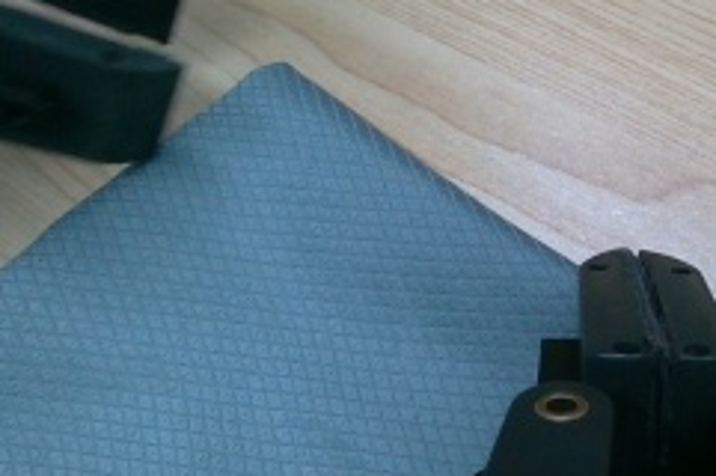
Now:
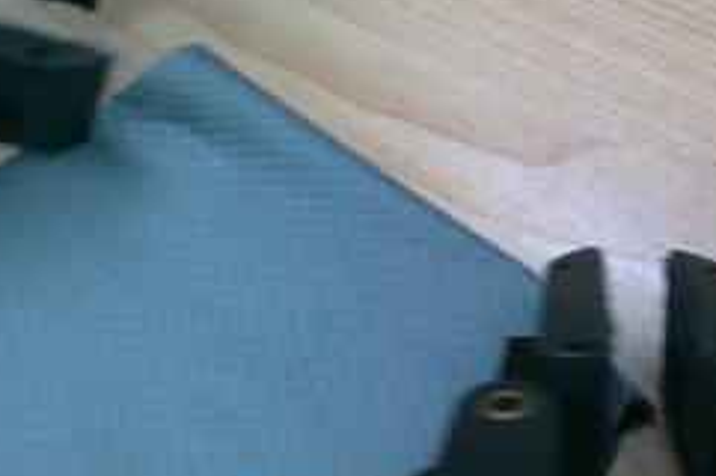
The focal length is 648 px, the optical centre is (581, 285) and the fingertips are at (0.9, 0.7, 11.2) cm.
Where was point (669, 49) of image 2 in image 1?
out of view
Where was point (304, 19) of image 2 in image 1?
[412, 46]
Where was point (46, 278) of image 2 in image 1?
[149, 296]
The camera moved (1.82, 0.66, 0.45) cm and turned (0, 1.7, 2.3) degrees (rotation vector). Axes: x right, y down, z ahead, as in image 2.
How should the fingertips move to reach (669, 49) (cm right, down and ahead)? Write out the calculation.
Same point in image 1: out of view, so can't triangulate
Depth by eye ~ 14.6 cm
Right of the camera = (x - centre x) * depth / focal length = (669 - 581) * 14.6 / 648 = 2.0 cm
Down from the camera = (y - centre y) * depth / focal length = (49 - 285) * 14.6 / 648 = -5.3 cm
Offset = (right, down, depth) - fingertips = (2.0, -5.3, 14.6) - (0.9, 0.7, 11.2) = (1.1, -6.0, 3.4) cm
Between the fingers? no
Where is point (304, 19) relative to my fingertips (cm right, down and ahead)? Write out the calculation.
Same point in image 1: (412, 46)
Lens distortion: small
With the camera's turn undone = (412, 46) rotated by (0, -1.7, -2.3) degrees = (382, 51)
Parallax in x = 382 - 304 = 78 px
Pixels from centre = 382 - 581 = -199 px
Depth = (focal length * move right - pixels from centre * move ahead) / parallax = (648 * 1.82 - (-199) * 0.45) / 78 = (1179.36 - (-89.55)) / 78 = 1268.91 / 78 = 16.3 cm
Right of the camera = (x - centre x) * depth / focal length = (304 - 581) * 16.3 / 648 = -7.0 cm
Down from the camera = (y - centre y) * depth / focal length = (19 - 285) * 16.3 / 648 = -6.7 cm
Offset = (right, down, depth) - fingertips = (-7.0, -6.7, 16.3) - (0.9, 0.7, 11.2) = (-7.9, -7.4, 5.1) cm
Between the fingers? no
